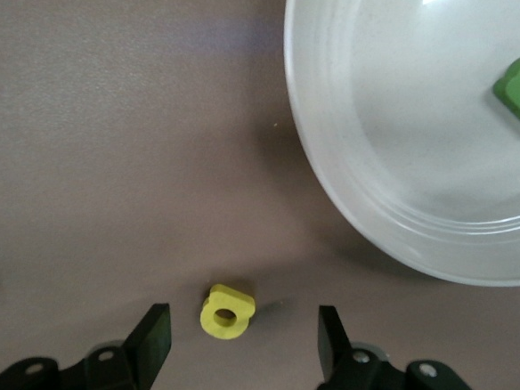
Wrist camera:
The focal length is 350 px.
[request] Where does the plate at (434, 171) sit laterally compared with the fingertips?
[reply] right 8.6cm
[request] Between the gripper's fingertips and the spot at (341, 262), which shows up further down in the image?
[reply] the gripper's fingertips
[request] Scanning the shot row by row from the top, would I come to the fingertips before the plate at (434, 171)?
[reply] no
